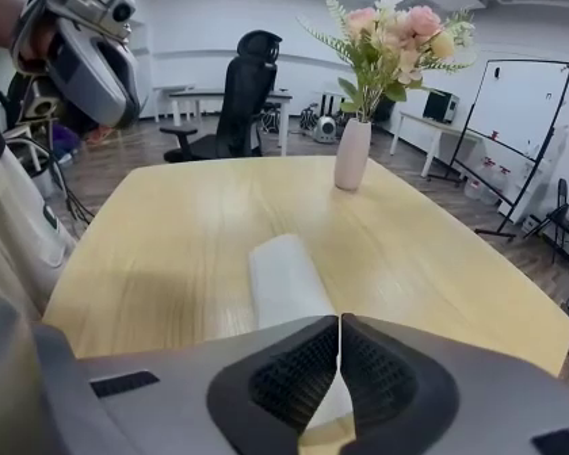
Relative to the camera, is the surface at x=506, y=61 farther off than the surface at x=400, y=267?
yes

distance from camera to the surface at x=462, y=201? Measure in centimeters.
191.5

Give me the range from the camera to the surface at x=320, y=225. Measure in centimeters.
28.7

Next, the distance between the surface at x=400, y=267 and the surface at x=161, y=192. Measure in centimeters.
39.5

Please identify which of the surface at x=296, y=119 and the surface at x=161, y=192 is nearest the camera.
surface at x=161, y=192

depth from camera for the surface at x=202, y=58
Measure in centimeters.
344.1

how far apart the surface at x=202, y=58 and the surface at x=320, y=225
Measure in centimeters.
492.4

